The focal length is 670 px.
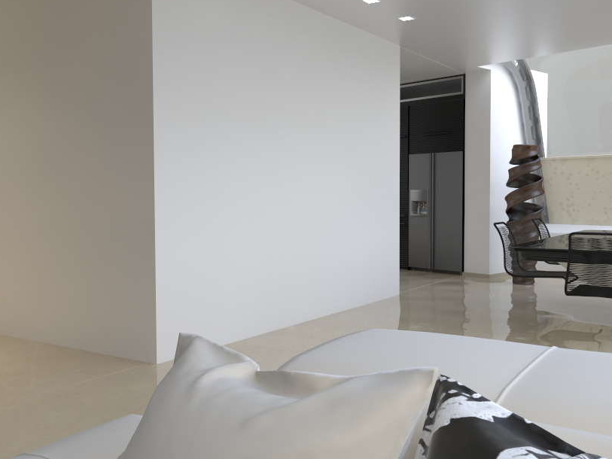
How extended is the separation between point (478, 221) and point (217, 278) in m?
5.27

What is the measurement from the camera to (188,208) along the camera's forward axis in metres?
4.90

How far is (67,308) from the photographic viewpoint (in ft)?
17.1

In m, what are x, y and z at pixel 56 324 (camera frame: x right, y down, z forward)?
(-1.96, 0.75, 5.30)

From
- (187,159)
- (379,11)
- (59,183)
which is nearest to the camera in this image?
(187,159)

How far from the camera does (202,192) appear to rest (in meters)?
5.02

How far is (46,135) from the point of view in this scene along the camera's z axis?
527 cm

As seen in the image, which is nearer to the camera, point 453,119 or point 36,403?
point 36,403

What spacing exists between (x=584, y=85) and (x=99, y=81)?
6912mm

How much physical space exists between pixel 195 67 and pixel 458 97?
5577 millimetres

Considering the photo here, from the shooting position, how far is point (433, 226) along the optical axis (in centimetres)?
997

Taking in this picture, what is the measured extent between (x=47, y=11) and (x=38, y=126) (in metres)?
0.88

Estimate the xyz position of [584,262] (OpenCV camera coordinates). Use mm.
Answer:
(2113, 254, 5021)

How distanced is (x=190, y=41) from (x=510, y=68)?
5895 mm

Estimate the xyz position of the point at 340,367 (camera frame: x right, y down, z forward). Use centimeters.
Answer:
(7, 27, 131)

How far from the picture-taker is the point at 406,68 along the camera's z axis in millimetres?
9098

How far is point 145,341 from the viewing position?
4.74 m

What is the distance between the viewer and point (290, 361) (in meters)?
1.39

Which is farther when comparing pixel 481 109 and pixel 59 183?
pixel 481 109

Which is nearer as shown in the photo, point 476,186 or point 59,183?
point 59,183

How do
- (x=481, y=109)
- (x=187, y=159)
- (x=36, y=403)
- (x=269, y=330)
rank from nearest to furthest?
(x=36, y=403)
(x=187, y=159)
(x=269, y=330)
(x=481, y=109)

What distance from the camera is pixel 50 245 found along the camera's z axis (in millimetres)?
5301

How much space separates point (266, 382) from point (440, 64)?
833 centimetres
